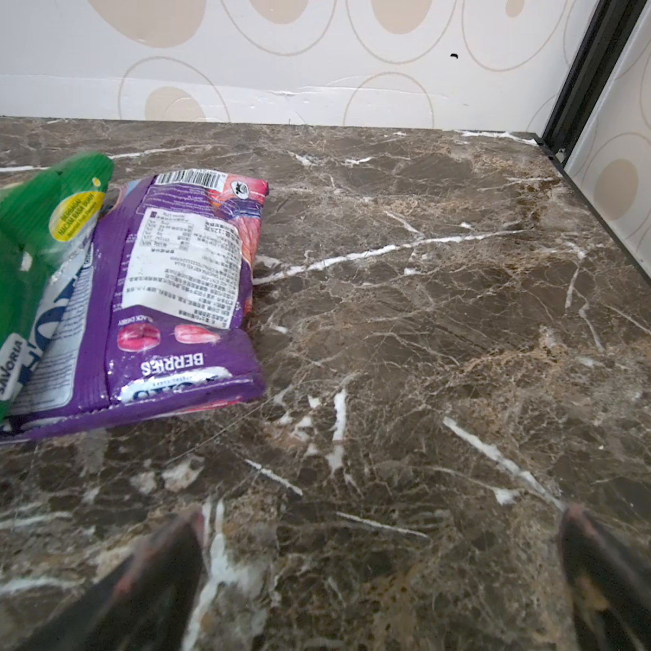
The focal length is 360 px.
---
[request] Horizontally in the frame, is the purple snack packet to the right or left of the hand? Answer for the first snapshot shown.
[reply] left
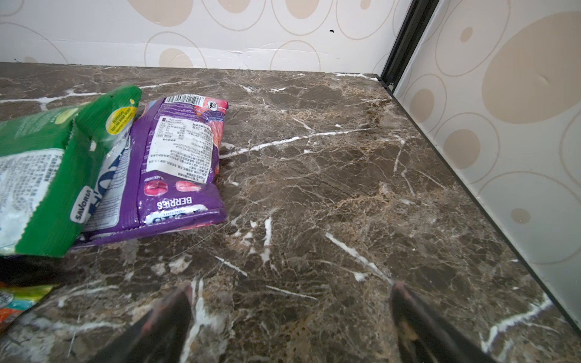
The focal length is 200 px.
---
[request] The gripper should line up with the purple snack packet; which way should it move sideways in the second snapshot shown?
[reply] left
